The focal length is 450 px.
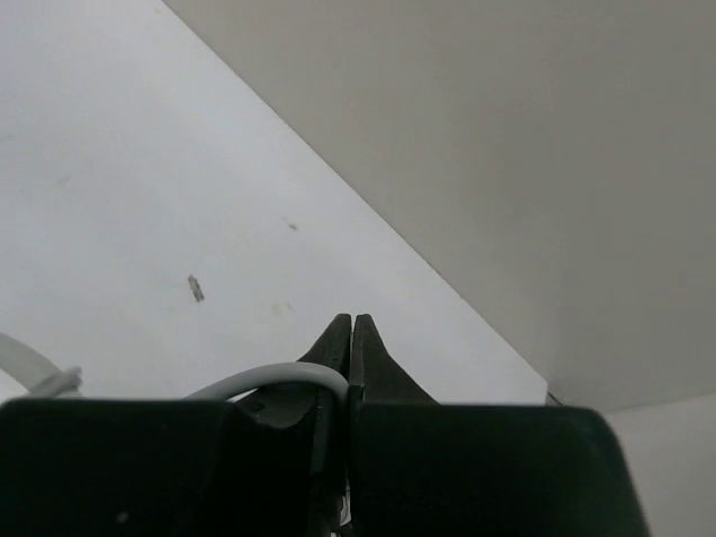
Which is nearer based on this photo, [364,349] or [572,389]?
[364,349]

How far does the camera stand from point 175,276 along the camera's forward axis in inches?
19.54

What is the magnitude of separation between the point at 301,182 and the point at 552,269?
0.388 meters

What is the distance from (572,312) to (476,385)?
0.187 meters

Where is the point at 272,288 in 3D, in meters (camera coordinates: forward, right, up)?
(0.560, -0.107, -0.025)

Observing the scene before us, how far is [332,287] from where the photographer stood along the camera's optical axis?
2.011ft

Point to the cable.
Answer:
(271,377)

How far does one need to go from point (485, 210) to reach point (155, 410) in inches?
24.95

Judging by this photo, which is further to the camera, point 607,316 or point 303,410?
point 607,316

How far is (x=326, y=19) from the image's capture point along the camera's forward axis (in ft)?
1.832

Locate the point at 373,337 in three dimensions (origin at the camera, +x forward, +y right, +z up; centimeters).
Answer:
(11.9, 0.4, -1.8)

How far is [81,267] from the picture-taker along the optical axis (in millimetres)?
445

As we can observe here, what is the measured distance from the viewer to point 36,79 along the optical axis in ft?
1.640

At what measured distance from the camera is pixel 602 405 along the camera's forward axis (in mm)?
770

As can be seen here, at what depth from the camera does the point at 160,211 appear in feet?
1.702

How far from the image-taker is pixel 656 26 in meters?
0.410

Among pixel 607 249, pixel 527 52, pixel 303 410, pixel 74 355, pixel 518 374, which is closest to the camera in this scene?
pixel 303 410

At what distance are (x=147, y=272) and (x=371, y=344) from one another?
1.426 feet
